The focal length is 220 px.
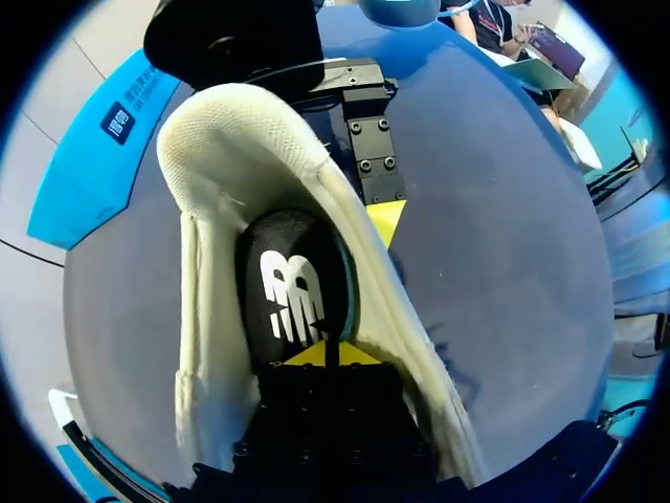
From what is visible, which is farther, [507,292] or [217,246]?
[507,292]

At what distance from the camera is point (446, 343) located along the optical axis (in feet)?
0.428

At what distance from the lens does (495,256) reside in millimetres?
141

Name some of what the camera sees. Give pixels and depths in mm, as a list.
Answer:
- black insole [293, 287]: 109 mm
- padded collar [224, 136]: 52 mm

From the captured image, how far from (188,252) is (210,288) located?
1.6 centimetres

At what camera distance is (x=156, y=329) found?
0.486 ft

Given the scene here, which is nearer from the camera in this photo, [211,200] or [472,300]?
[211,200]

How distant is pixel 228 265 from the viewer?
0.095 m

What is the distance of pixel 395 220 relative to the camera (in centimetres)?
10.2

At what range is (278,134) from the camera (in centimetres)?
5.1

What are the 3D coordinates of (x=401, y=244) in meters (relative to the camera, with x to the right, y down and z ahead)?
(0.047, -0.008, 0.149)

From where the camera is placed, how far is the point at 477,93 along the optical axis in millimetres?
186

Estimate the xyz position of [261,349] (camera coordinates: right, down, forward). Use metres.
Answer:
(-0.038, 0.049, 0.106)

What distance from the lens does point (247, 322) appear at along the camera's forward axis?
10.8 cm

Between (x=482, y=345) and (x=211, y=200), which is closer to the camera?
(x=211, y=200)

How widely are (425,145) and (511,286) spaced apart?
5.56 inches

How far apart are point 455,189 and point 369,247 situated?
141mm

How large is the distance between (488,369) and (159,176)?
0.376m
